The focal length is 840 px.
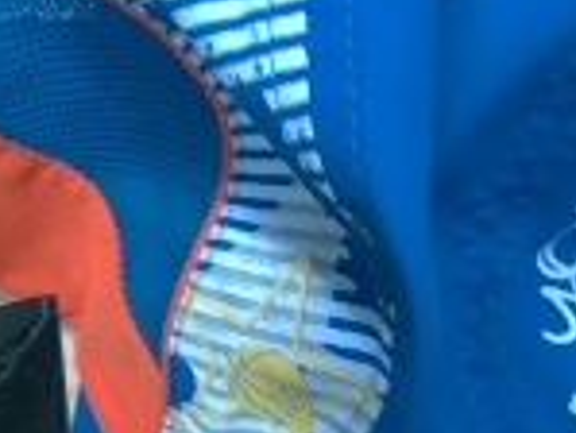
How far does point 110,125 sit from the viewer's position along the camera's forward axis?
14.8cm

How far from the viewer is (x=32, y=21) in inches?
5.72

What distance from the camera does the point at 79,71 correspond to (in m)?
0.14

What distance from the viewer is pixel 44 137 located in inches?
6.20

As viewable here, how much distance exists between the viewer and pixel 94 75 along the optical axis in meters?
0.14

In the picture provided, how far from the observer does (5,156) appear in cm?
16.2

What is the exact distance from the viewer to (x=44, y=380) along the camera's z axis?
0.09 m

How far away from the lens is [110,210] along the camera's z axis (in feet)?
0.51

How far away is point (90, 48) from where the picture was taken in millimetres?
141
